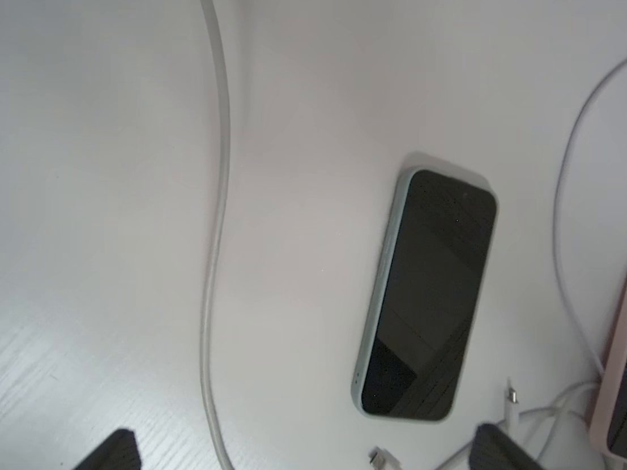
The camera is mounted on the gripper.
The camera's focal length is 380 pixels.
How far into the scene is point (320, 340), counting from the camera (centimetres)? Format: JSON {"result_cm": 23.7}
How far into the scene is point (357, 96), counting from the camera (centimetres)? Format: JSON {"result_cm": 23.2}
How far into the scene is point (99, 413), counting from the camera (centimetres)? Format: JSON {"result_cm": 19.8}
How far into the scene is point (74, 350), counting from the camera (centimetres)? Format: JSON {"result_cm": 19.2}
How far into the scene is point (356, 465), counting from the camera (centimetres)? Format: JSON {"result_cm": 25.1}
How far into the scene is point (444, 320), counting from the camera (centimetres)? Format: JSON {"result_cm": 25.6}
